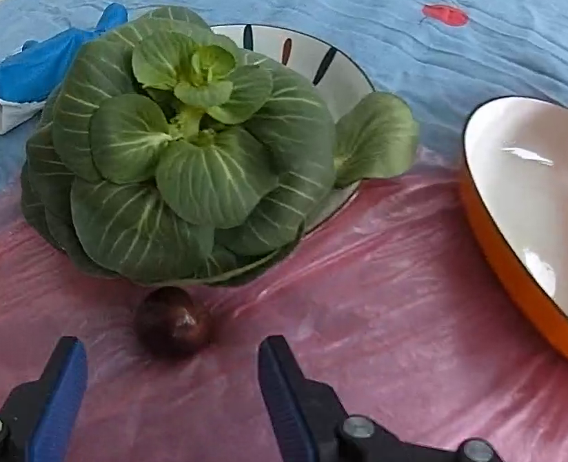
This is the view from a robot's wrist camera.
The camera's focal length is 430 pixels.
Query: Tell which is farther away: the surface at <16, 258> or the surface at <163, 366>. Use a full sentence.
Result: Seen from the camera, of the surface at <16, 258> and the surface at <163, 366> the further one is the surface at <16, 258>.
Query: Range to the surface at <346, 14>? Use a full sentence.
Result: The surface at <346, 14> lies at roughly 30.5 cm from the camera.
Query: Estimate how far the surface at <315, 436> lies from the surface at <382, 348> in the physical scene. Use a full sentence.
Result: The Euclidean distance from the surface at <382, 348> to the surface at <315, 436> measures 7.3 cm.
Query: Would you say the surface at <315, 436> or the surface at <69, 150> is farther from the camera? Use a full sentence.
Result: Seen from the camera, of the surface at <315, 436> and the surface at <69, 150> the further one is the surface at <69, 150>.
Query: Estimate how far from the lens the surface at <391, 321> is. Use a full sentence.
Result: The surface at <391, 321> appears at a camera distance of 15.1 cm.
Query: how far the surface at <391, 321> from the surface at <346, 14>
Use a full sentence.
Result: In the real scene, the surface at <391, 321> and the surface at <346, 14> are separated by 25.3 cm, point to point.
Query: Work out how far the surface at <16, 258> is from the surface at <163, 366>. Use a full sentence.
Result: The real-world distance between the surface at <16, 258> and the surface at <163, 366> is approximately 10.2 cm.
